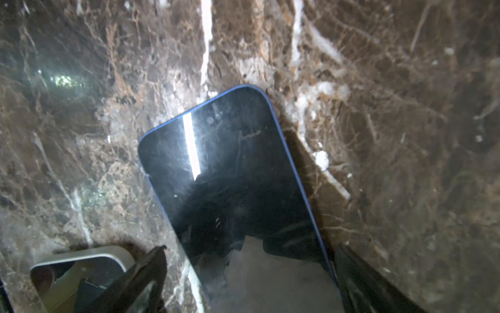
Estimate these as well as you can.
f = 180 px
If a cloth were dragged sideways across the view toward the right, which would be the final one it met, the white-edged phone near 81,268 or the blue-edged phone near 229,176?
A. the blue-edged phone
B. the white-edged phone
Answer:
A
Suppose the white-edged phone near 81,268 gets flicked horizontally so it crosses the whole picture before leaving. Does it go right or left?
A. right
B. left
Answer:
A
